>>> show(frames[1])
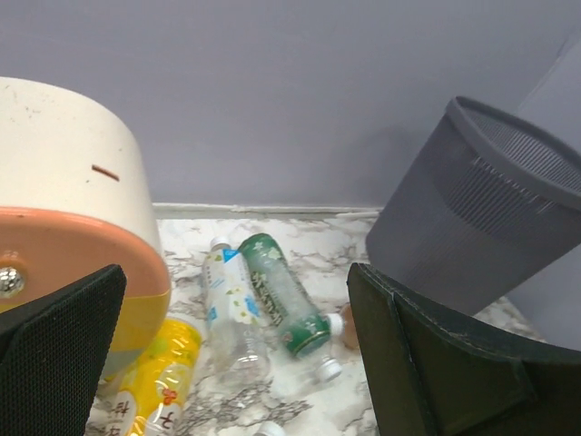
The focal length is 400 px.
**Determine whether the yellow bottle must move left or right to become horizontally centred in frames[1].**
right

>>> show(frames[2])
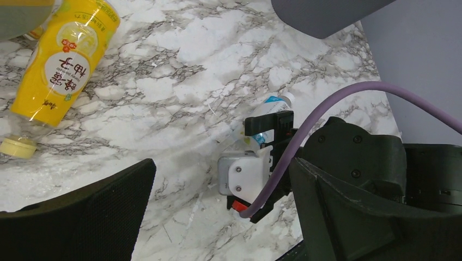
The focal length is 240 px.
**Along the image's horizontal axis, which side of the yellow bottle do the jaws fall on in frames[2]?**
right

